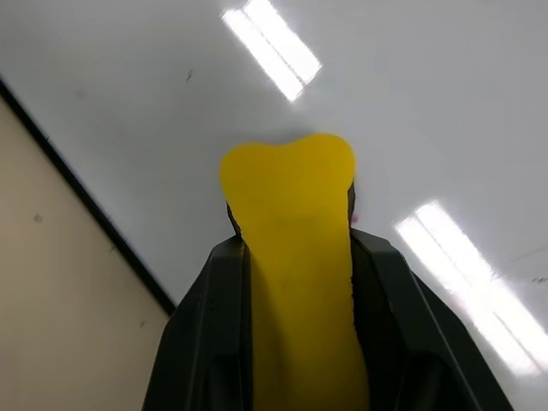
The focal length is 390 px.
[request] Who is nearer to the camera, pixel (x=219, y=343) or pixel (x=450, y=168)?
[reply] pixel (x=219, y=343)
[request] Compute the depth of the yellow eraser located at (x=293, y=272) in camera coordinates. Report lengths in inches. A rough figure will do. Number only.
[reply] 3
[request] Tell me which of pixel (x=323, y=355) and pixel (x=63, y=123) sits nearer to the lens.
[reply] pixel (x=323, y=355)
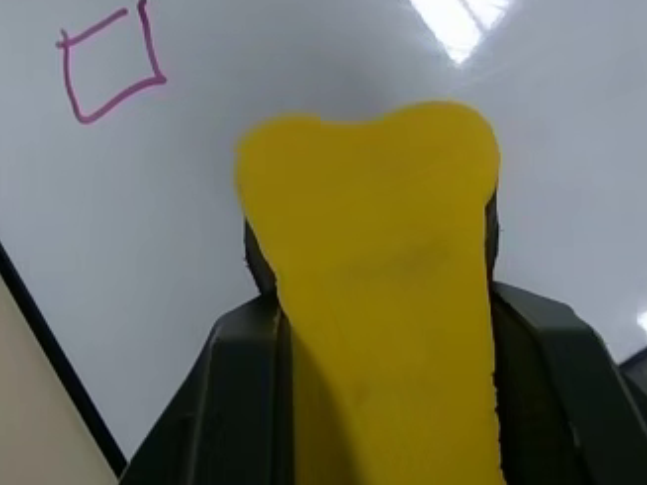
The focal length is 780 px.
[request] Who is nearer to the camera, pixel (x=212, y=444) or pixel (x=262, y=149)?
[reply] pixel (x=212, y=444)
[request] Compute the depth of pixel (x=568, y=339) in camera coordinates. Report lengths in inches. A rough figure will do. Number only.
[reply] 3
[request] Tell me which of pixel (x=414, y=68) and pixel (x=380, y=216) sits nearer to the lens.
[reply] pixel (x=380, y=216)
